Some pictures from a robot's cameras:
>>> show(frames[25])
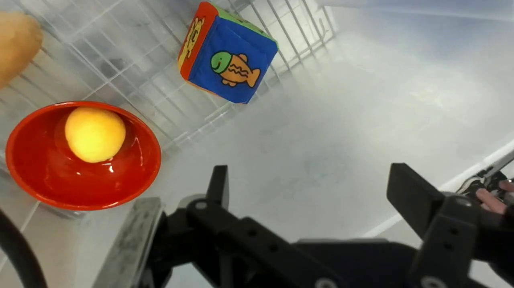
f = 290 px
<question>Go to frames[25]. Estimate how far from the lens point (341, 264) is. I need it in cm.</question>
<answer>about 9 cm</answer>
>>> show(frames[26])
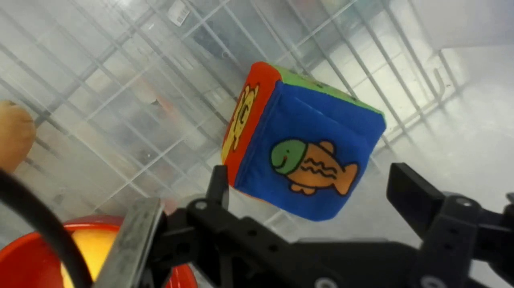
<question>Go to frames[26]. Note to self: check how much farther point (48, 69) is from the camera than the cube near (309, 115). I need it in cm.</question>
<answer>about 5 cm</answer>
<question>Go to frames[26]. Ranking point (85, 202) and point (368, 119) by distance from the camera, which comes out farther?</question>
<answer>point (85, 202)</answer>
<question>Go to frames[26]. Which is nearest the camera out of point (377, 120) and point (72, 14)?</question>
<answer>point (377, 120)</answer>
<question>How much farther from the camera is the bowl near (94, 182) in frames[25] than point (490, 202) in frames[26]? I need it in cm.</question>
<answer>8 cm</answer>
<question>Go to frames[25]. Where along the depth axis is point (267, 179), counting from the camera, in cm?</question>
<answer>about 50 cm</answer>
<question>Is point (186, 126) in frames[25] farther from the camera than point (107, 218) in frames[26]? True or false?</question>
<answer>true</answer>
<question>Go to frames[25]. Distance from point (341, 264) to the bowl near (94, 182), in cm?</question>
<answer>about 38 cm</answer>
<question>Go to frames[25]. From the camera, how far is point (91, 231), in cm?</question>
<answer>about 47 cm</answer>
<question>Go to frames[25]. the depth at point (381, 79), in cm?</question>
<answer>about 46 cm</answer>
